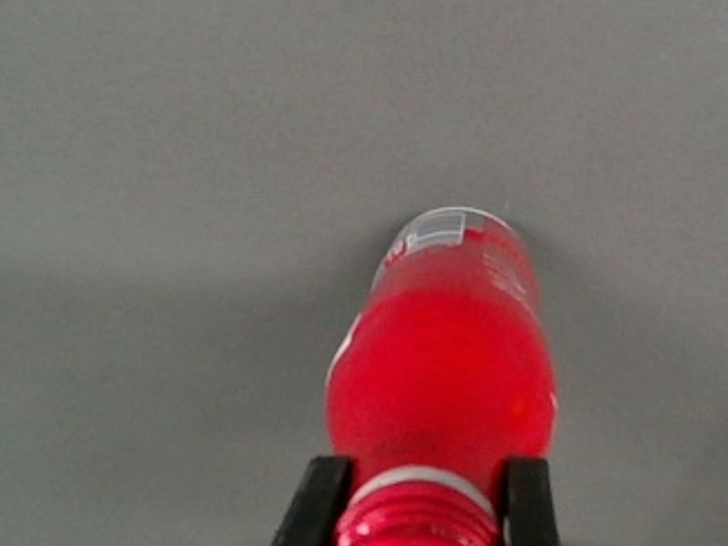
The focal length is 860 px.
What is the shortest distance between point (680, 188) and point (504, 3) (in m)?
0.092

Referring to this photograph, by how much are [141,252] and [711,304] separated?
21.2 cm

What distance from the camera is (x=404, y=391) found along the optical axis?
17.7cm

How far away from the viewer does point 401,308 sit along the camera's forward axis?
0.660 feet

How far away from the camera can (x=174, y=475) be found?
13.72 inches

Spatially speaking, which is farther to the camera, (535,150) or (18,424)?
(18,424)

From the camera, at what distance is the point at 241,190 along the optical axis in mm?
318

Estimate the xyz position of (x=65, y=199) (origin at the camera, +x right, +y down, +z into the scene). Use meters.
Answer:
(-0.107, -0.027, 0.325)

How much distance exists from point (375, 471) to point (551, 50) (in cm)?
19.2

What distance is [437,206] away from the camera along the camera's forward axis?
312mm

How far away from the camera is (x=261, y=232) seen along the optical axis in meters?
0.321

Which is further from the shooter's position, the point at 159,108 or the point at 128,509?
the point at 128,509

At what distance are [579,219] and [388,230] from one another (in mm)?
70

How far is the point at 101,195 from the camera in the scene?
0.324 metres

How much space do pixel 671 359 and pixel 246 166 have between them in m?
0.174

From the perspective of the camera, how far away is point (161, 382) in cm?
33.9

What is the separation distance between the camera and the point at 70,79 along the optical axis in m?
0.314

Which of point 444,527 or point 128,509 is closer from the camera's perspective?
point 444,527

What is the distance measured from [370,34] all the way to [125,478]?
194 mm

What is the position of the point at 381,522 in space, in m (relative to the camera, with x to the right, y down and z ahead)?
(0.003, 0.038, 0.134)

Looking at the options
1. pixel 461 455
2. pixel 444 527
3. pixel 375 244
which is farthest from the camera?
pixel 375 244

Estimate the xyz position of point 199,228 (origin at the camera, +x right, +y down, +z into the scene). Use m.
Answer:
(-0.059, -0.017, 0.323)

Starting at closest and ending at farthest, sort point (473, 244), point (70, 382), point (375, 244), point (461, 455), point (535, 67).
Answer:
1. point (461, 455)
2. point (473, 244)
3. point (535, 67)
4. point (375, 244)
5. point (70, 382)
